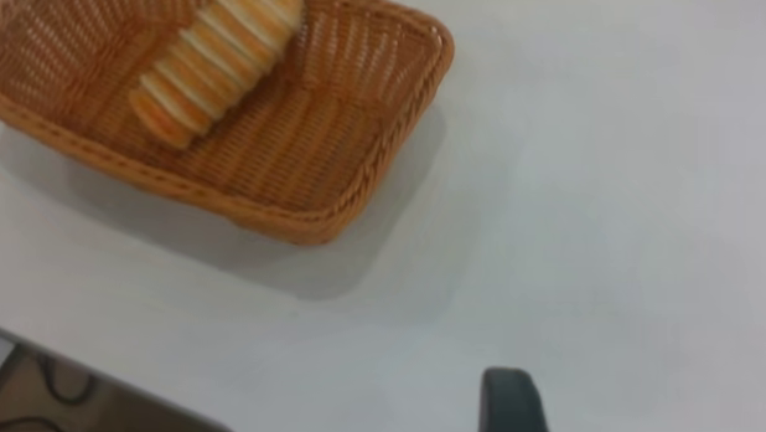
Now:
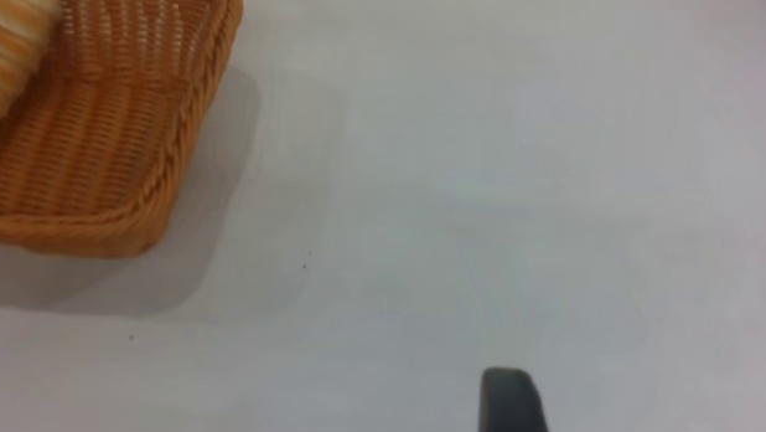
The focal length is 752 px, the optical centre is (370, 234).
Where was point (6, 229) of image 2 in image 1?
[228, 207]
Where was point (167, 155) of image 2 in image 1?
[365, 175]
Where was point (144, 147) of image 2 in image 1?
[339, 155]
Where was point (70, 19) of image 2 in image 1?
[304, 34]
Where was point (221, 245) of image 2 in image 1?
[384, 254]
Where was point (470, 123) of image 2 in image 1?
[633, 195]
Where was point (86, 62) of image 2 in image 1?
[307, 72]
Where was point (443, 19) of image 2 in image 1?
[630, 91]
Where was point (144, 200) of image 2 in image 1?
[338, 209]
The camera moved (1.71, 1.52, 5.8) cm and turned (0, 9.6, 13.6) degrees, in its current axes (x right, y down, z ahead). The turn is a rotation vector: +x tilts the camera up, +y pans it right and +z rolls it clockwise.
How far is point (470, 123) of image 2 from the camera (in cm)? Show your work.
Same point in image 1: (633, 195)
Lens distortion: small
Corrected for the turn = (633, 195) rotated by (0, -9.6, -13.6) degrees = (484, 153)
Shift in y = 153 - 123 = 30 px
Pixels from centre = 153 - 234 = -81 px
Depth = (focal length * move down - pixels from centre * move ahead) / shift = (752 * 1.52 - (-81) * 5.8) / 30 = (1143.04 - (-469.8)) / 30 = 1612.84 / 30 = 53.8 cm
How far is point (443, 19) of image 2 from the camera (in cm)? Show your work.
Same point in image 1: (630, 91)
Lens distortion: small
Corrected for the turn = (630, 91) rotated by (0, -9.6, -13.6) degrees = (458, 56)
Shift in y = 56 - 19 = 37 px
Pixels from centre = 56 - 234 = -178 px
Depth = (focal length * move down - pixels from centre * move ahead) / shift = (752 * 1.52 - (-178) * 5.8) / 37 = (1143.04 - (-1032.4)) / 37 = 2175.44 / 37 = 58.8 cm
